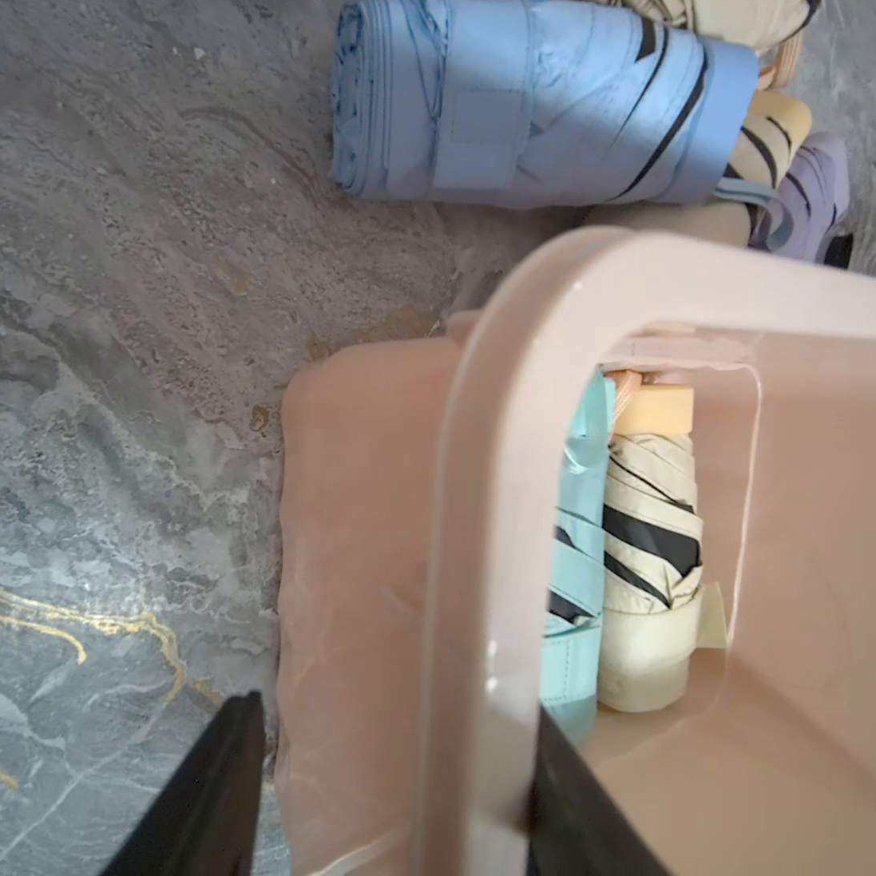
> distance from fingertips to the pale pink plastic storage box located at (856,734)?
27.2 cm
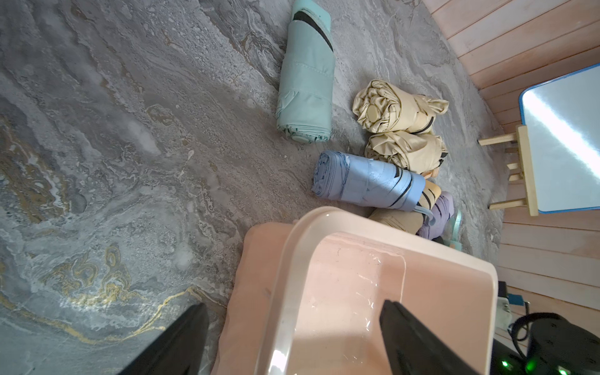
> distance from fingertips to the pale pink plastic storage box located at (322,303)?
21.9 cm
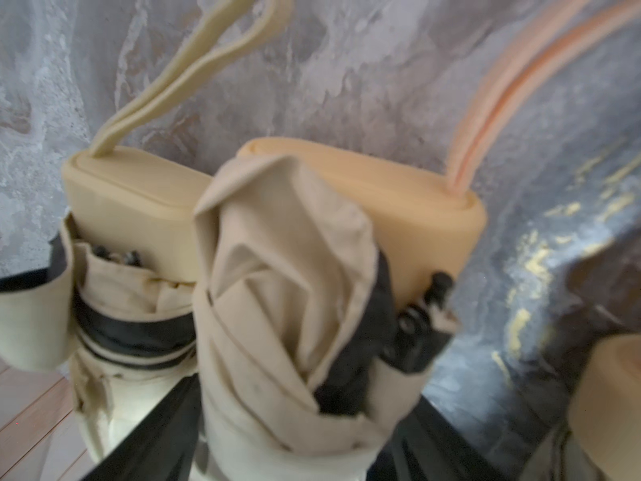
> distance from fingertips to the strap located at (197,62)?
10.0 cm
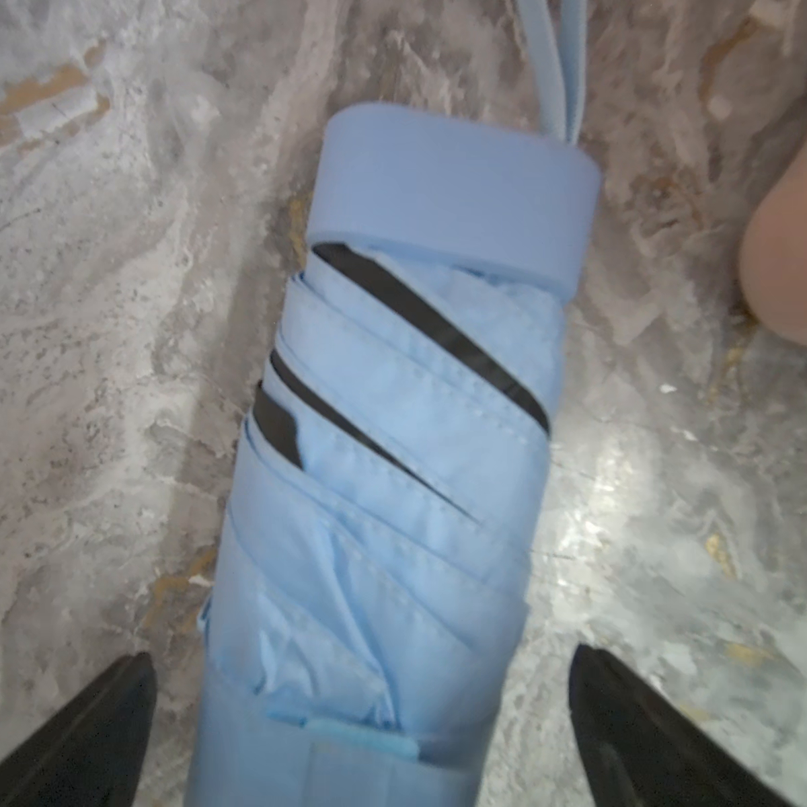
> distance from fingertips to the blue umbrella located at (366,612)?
3.0 cm
